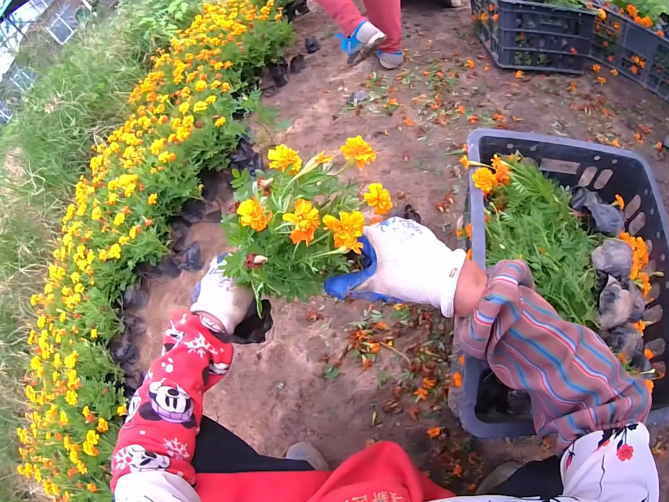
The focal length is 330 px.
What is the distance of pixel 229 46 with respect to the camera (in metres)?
0.959

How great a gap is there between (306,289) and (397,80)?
0.935 meters

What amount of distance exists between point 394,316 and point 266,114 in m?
0.598

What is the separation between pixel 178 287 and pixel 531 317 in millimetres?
962

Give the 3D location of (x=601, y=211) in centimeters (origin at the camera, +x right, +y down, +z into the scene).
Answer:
(43.3, -7.2, 39.7)

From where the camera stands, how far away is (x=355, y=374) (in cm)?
63.4

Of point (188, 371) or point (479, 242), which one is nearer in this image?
point (188, 371)

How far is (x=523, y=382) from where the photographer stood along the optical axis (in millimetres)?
242

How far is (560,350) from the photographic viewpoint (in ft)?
0.704

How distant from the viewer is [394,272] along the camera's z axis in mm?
277

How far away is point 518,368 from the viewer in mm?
245

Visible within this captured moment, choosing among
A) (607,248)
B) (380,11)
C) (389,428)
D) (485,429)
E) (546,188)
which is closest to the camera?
(485,429)

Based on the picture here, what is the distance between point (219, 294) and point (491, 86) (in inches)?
40.21

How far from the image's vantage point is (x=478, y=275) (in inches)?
10.19

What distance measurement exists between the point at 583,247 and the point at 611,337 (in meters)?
0.143

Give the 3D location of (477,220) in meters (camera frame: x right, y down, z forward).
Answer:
(0.190, -0.043, 0.404)

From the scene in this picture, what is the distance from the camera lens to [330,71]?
1.117 meters

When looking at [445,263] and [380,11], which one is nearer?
[445,263]

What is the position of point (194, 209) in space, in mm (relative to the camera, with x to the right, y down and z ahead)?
(-419, -126, 905)

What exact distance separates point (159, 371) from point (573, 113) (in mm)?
1178

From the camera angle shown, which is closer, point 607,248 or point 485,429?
point 485,429

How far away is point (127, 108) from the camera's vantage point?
4.003ft

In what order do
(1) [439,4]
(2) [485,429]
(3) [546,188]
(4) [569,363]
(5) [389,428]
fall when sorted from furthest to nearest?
(1) [439,4], (5) [389,428], (3) [546,188], (2) [485,429], (4) [569,363]
